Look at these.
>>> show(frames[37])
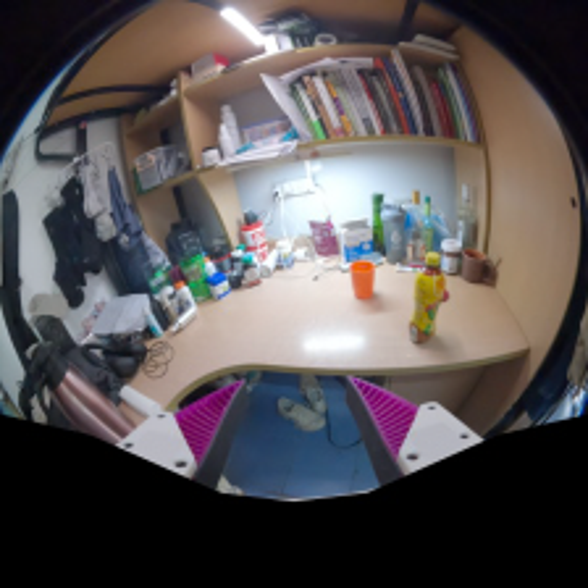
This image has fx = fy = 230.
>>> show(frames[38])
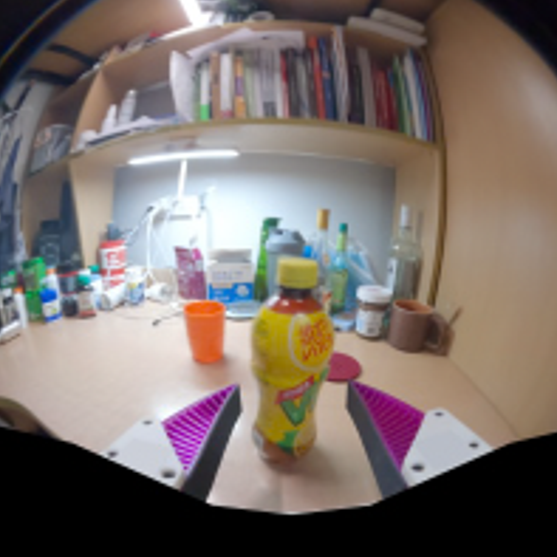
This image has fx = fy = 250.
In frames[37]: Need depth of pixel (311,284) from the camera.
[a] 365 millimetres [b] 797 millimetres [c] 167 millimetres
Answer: b
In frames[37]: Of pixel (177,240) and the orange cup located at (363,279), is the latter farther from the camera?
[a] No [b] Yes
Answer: a
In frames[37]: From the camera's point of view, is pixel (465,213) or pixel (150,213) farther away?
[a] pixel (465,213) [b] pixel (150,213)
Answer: b
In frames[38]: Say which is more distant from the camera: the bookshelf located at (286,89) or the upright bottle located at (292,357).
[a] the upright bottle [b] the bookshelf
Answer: b
